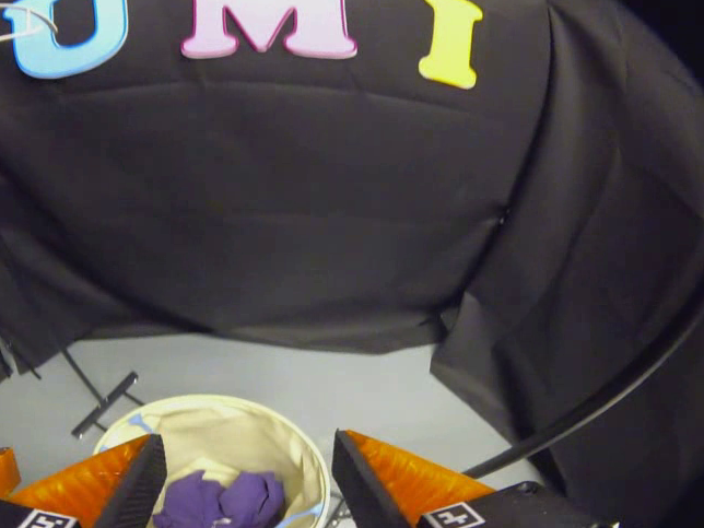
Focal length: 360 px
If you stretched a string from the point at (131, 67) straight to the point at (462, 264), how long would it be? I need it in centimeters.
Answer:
Roughly 106.4 cm.
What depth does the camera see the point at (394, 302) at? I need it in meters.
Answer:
Roughly 1.115 m.
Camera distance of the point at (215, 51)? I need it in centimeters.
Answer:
Roughly 53.1 cm.
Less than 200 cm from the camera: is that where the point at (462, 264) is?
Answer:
Yes.
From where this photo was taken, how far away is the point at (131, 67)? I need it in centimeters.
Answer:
Roughly 49.0 cm.
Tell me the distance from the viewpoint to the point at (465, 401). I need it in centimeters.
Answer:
Roughly 102.1 cm.
